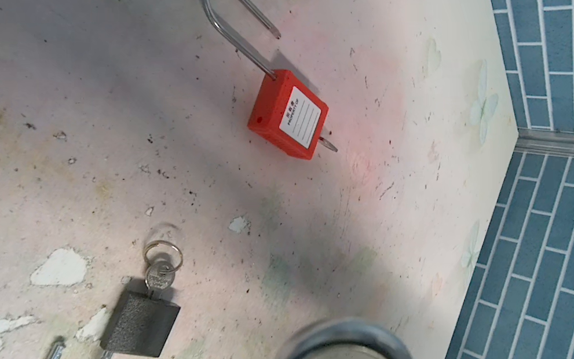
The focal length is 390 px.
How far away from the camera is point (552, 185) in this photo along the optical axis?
695mm

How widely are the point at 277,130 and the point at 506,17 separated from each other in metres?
0.487

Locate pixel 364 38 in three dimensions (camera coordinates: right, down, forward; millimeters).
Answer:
(66, -108, 330)

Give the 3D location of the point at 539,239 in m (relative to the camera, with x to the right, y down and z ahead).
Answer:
(0.473, 0.105, 0.669)

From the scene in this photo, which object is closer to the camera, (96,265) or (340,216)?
(96,265)

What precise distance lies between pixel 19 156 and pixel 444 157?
1.433ft

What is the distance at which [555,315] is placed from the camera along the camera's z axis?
1.970 feet

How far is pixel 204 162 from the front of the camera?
0.239 m

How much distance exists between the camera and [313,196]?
0.313m

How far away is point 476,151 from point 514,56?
0.176 metres

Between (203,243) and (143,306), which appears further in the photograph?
(203,243)

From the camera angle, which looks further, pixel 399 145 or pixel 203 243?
pixel 399 145

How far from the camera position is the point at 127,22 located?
0.201m

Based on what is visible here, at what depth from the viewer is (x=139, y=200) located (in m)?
0.215

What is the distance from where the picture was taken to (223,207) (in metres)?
0.253

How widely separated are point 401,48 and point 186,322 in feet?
0.956

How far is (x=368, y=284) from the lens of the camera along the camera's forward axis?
396 millimetres
